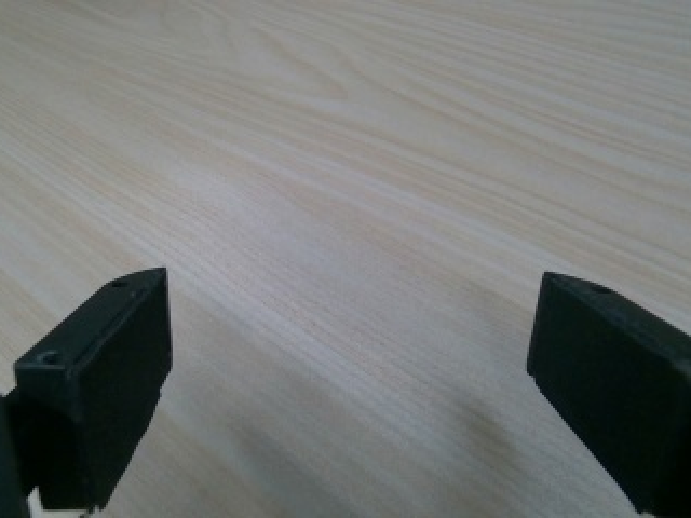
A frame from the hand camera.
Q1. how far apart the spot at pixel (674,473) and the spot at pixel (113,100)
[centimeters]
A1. Estimated: 20.4 centimeters.

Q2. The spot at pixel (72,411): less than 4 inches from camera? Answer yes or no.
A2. Yes

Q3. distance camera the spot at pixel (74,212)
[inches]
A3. Looks like 5.9 inches.

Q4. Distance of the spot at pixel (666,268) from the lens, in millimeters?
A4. Maybe 142 millimeters.

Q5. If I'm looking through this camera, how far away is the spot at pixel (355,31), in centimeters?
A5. It's about 21.4 centimeters away.

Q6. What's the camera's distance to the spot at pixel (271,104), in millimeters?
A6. Maybe 183 millimeters.

